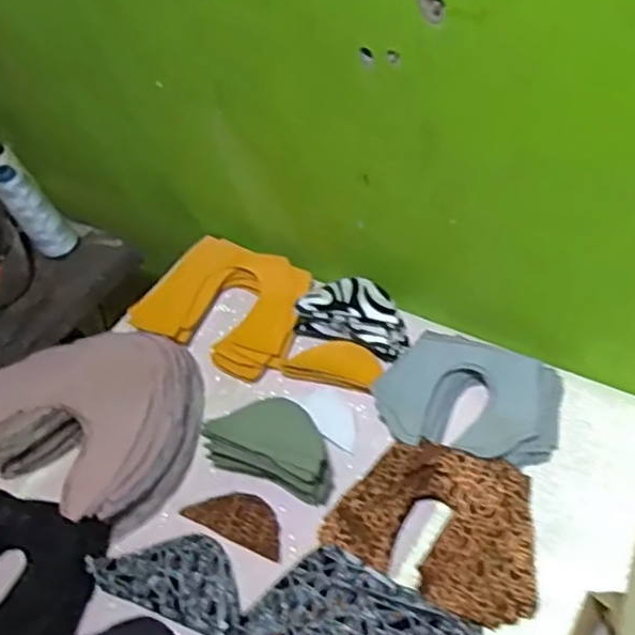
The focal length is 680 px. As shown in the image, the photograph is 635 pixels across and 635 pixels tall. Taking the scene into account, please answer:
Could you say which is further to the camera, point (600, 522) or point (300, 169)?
point (300, 169)

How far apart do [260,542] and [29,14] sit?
58.6 centimetres

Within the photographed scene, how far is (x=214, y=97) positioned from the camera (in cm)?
70.0

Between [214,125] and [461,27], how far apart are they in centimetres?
32.8

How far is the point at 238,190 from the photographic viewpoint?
2.586 ft

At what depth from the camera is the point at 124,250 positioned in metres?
0.916

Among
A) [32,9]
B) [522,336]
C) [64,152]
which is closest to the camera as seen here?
[522,336]

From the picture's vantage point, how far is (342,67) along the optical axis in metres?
0.547

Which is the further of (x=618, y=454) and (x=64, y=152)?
(x=64, y=152)

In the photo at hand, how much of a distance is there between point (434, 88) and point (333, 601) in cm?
39.8

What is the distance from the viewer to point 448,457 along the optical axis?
0.569m

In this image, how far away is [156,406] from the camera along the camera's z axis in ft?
2.214

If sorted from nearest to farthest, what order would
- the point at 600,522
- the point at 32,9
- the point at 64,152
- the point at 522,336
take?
the point at 600,522, the point at 522,336, the point at 32,9, the point at 64,152

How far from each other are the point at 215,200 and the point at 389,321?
26.1cm

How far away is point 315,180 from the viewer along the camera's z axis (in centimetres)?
68.6

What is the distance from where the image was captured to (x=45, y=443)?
2.320ft

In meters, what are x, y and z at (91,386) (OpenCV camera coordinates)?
(-0.203, 0.071, 0.716)

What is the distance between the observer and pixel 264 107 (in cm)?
66.2

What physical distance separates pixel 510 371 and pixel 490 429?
64 millimetres

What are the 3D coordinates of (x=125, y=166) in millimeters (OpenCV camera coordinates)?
(-198, -162, 862)

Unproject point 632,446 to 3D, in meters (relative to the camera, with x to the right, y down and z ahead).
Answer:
(0.290, 0.118, 0.573)

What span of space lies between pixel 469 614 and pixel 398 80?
410mm

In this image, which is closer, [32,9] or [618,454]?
[618,454]
